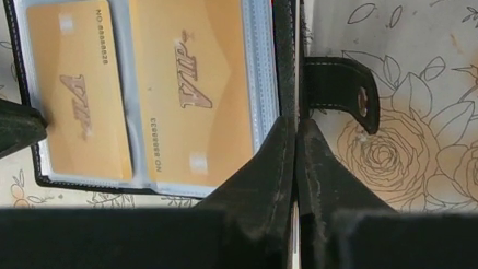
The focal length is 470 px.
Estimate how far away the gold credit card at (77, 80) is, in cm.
22.0
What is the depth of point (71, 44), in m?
0.217
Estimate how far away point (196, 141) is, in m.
0.202
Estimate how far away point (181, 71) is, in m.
0.199
